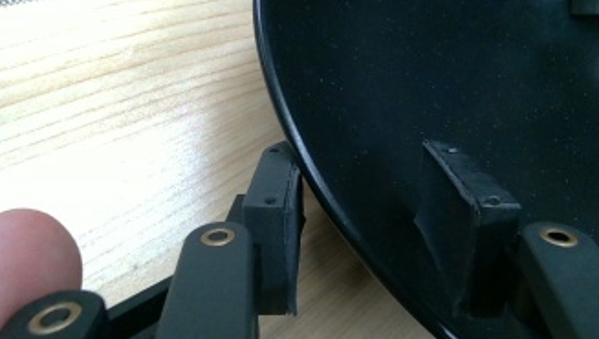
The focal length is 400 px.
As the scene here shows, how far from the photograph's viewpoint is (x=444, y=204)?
8.5 centimetres

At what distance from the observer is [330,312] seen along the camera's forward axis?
13.5cm

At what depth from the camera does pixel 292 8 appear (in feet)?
0.40

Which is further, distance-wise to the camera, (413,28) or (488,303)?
(413,28)

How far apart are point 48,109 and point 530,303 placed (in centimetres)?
14.4

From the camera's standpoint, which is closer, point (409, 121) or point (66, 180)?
point (66, 180)

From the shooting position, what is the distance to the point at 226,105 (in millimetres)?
154

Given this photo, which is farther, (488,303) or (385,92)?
(385,92)

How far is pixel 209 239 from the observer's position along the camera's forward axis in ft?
0.23

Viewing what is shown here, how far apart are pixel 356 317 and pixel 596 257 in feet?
0.29

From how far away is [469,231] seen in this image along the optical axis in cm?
7.3

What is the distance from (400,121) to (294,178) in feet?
0.25

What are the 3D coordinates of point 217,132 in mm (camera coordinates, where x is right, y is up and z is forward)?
(-30, 14, 148)

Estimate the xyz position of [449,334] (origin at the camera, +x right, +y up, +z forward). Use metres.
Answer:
(0.031, -0.034, 0.082)

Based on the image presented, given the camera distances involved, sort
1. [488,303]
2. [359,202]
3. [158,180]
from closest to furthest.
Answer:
[488,303], [359,202], [158,180]

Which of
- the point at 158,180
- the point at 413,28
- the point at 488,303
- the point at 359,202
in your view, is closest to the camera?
the point at 488,303

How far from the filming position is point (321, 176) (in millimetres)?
87

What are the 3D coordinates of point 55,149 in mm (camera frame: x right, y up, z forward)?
(-76, 6, 128)

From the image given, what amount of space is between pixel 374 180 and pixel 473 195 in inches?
1.83

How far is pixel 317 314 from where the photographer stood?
0.13 metres

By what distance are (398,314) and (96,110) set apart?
0.13m

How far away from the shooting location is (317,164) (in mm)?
88
